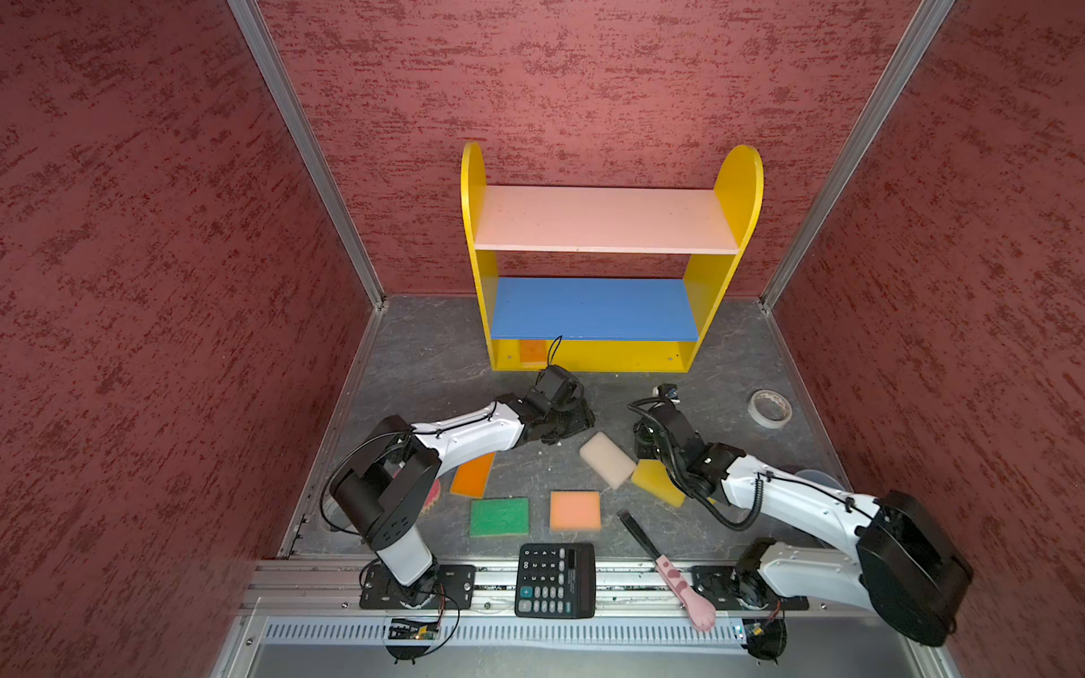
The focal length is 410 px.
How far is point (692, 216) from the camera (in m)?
0.83
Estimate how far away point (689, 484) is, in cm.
62.8
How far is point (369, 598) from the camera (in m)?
0.73
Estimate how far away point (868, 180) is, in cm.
89.8
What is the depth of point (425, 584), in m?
0.66
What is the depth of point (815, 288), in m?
1.07
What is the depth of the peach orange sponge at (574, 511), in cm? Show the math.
Edges: (548, 511), (601, 511)
Real size ~ 10.7 cm
Size in pixels = 601 - 548 = 53 px
Depth = focal length * real size / size in pixels = 410 * 10.7 / 53 = 82.8 cm
